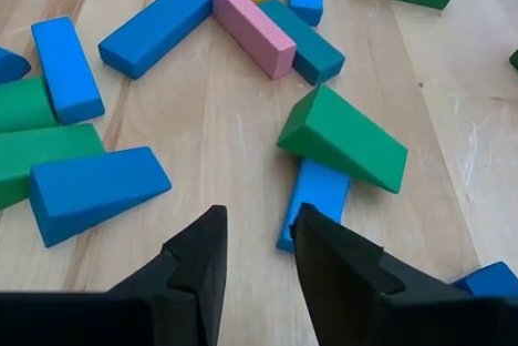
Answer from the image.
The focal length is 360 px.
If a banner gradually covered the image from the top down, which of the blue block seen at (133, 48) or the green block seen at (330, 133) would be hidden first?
the blue block

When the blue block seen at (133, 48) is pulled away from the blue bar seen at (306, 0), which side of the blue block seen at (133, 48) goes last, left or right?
right

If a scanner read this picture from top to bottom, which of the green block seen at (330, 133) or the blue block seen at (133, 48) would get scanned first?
the blue block

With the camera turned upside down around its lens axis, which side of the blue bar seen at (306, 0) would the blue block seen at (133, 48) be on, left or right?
right

